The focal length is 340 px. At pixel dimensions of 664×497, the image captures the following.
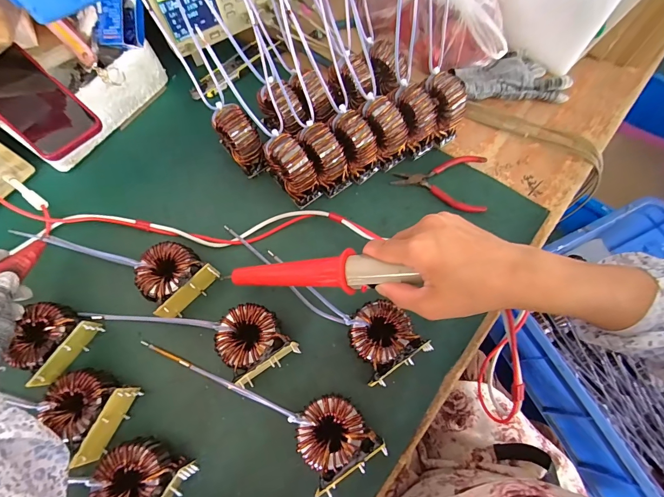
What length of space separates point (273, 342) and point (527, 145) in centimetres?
41.9

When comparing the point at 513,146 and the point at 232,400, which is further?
the point at 513,146

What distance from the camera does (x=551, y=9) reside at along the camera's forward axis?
457 millimetres

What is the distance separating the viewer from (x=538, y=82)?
0.479 m

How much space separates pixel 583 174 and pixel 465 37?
240 millimetres

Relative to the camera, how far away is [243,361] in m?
0.348

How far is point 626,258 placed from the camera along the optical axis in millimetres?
275

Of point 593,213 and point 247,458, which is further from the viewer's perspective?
point 593,213

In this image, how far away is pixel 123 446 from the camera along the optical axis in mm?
321

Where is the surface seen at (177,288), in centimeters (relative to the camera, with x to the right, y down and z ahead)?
(-17.1, 4.5, 37.9)

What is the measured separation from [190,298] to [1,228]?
292mm

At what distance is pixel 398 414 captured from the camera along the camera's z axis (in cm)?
35.7

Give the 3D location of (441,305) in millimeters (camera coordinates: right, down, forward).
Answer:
(82, 43, 254)

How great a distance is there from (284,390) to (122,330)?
0.669 ft

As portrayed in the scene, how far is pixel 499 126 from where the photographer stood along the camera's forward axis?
480mm

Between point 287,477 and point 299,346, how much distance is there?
0.129 metres

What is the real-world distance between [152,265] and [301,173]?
20.1 cm

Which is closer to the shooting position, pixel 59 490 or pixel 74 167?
pixel 59 490

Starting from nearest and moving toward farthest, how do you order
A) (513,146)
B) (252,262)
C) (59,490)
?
(59,490)
(252,262)
(513,146)

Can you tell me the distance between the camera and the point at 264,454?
1.126 feet

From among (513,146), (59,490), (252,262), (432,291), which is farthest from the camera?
(513,146)

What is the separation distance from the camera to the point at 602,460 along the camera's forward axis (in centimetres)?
65.2

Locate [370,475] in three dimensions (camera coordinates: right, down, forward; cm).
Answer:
(3.9, 23.0, 33.7)
